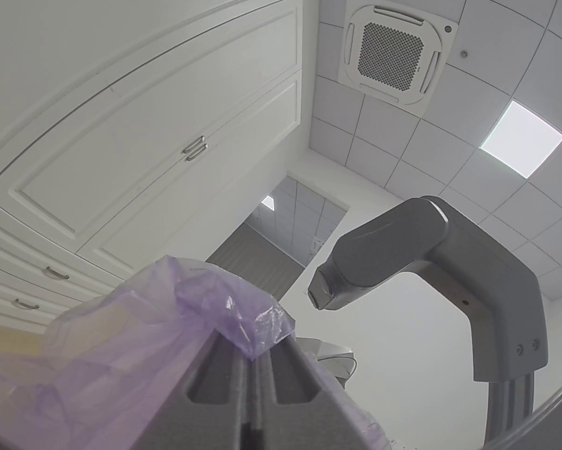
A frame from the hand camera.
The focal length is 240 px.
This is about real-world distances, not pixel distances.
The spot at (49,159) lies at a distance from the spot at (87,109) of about 7 in.
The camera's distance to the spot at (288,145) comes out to 108 in.
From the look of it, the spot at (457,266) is 6 in from the camera.
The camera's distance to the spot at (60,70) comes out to 13 in.
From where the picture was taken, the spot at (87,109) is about 18 in away.
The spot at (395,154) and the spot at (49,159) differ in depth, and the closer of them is the spot at (49,159).
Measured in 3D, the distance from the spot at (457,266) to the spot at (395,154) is 104 in.
